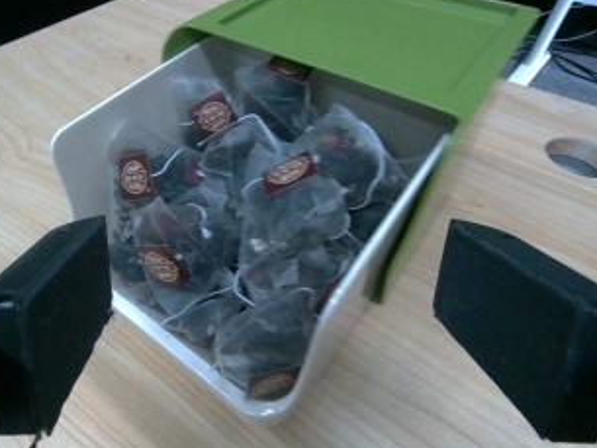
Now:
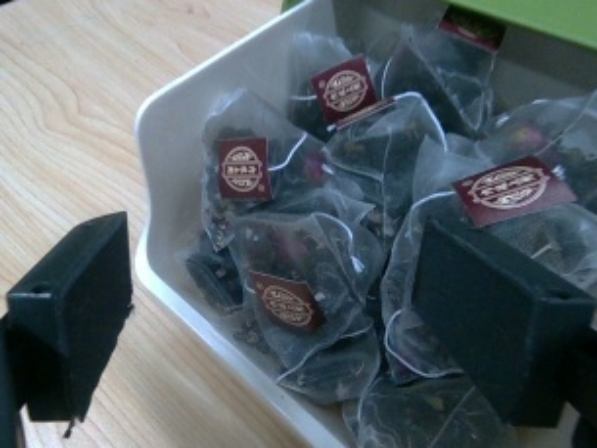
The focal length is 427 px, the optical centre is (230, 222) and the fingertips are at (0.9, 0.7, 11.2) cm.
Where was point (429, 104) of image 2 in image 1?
[264, 122]
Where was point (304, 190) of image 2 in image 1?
[184, 190]
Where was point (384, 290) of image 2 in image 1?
[240, 257]
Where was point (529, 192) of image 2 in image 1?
[297, 172]
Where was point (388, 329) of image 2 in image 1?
[237, 280]
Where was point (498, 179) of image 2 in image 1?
[285, 166]
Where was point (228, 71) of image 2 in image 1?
[125, 106]
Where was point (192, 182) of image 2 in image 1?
[103, 192]
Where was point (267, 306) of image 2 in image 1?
[149, 270]
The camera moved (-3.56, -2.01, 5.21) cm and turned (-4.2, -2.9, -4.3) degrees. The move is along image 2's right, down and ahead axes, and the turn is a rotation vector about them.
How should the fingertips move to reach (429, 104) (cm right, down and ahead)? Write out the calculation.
Match in image 1: (264, 122)
Lens distortion: small
With the camera's turn undone = (264, 122) rotated by (4.2, 2.9, 4.3) degrees = (296, 91)
Disparity in x = 296 − 429 = -133 px
Pixels from centre = 296 − 230 = 66 px
Depth = (focal length × move right − pixels from centre × move ahead) / disparity = (427 × (-3.56) − 66 × 5.21) / (-133) = (-1520.12 − 343.86) / (-133) = -1863.98 / (-133) = 14.0 cm
Right of the camera = (x − centre x) × depth / focal length = (429 − 230) × 14.0 / 427 = 6.5 cm
Down from the camera = (y − centre y) × depth / focal length = (104 − 222) × 14.0 / 427 = -3.9 cm
From the fingertips = (right, down, depth) − fingertips = (6.5, -3.9, 14.0) − (0.9, 0.7, 11.2) = (5.6, -4.6, 2.8) cm
If I closed now, would that point be between the fingertips? no
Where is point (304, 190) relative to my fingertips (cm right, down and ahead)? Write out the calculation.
Match in image 1: (184, 190)
Lens distortion: small
With the camera's turn undone = (184, 190) rotated by (4.2, 2.9, 4.3) degrees = (209, 156)
Disparity in x = 209 − 304 = -95 px
Pixels from centre = 209 − 230 = -21 px
Depth = (focal length × move right − pixels from centre × move ahead) / disparity = (427 × (-3.56) − (-21) × 5.21) / (-95) = (-1520.12 − (-109.41)) / (-95) = -1410.71 / (-95) = 14.8 cm
Right of the camera = (x − centre x) × depth / focal length = (304 − 230) × 14.8 / 427 = 2.6 cm
Down from the camera = (y − centre y) × depth / focal length = (190 − 222) × 14.8 / 427 = -1.1 cm
From the fingertips = (right, down, depth) − fingertips = (2.6, -1.1, 14.8) − (0.9, 0.7, 11.2) = (1.7, -1.8, 3.6) cm
If I closed now, would that point be between the fingertips? no
